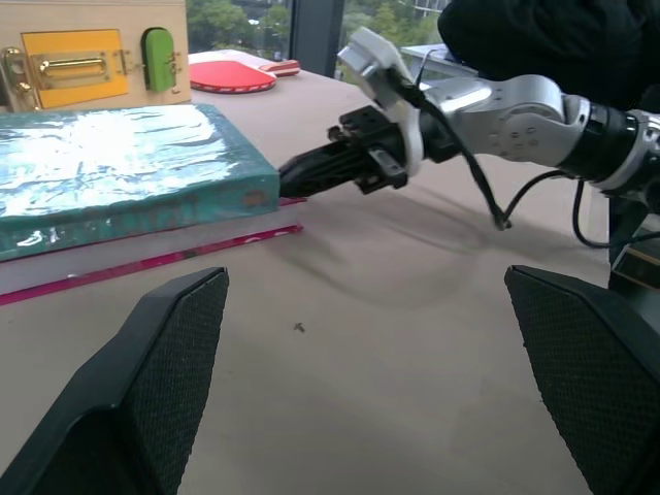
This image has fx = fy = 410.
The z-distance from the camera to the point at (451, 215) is 37 cm.
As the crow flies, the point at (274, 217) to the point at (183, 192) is 8 cm.
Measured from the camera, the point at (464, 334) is 26 cm away.
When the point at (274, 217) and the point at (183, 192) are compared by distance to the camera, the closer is the point at (183, 192).
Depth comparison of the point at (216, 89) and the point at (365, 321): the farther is the point at (216, 89).
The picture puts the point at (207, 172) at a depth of 28 cm.
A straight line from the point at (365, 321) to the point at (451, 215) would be 17 cm long.
